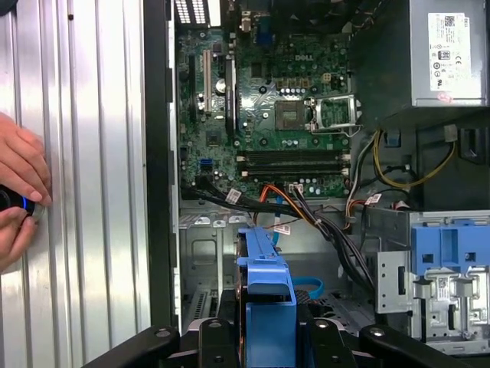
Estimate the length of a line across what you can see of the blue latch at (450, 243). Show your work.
Actual size ≈ 4.3 cm
Edges: (449, 225), (452, 269)
Apparent size = √((452 - 449)² + (269 - 225)²) = 44 px
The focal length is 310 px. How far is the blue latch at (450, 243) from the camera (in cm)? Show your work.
Distance = focal length × actual size / apparent size = 310 × 4.3 / 44 = 30.3 cm
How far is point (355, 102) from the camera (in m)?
0.416
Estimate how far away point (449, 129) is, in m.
0.368
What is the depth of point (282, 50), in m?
0.436
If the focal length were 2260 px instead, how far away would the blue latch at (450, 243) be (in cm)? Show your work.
Distance = focal length × actual size / apparent size = 2260 × 4.3 / 44 = 220.9 cm
